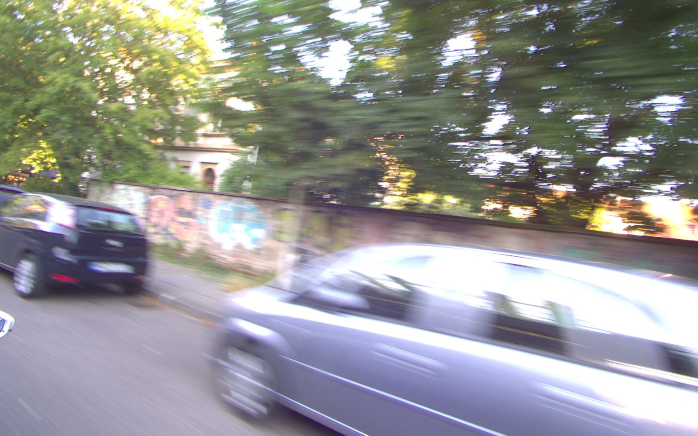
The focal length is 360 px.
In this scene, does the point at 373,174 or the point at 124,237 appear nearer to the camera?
the point at 124,237

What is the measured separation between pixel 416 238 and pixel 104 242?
5.40 meters

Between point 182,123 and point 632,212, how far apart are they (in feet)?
63.1

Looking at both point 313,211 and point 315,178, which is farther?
point 313,211

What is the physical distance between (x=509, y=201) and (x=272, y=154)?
856 cm

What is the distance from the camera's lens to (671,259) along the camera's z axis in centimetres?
525

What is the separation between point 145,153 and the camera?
13882 millimetres

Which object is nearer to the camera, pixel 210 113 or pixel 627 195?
pixel 210 113

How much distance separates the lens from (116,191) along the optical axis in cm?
1335

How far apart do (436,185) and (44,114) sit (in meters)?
12.9

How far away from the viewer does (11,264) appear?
17.9ft

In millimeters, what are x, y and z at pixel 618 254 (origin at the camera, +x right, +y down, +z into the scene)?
(4172, 405, 5575)

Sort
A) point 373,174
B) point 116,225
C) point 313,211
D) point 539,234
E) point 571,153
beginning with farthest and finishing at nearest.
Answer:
1. point 373,174
2. point 313,211
3. point 539,234
4. point 116,225
5. point 571,153

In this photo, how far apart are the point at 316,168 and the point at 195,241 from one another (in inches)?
244

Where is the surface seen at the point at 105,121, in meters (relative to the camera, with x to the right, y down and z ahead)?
(-9.40, -3.94, 13.75)

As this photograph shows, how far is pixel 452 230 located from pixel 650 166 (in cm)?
322

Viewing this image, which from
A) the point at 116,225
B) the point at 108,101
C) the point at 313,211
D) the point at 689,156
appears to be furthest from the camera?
the point at 108,101

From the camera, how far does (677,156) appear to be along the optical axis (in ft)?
13.4

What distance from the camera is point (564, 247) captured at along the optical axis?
19.6ft

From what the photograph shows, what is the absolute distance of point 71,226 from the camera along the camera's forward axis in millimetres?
5274

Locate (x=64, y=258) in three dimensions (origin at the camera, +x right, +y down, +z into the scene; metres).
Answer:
(-4.03, 0.41, 5.05)

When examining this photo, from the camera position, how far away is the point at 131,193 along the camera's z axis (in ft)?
42.1

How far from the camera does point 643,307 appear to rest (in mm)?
1748
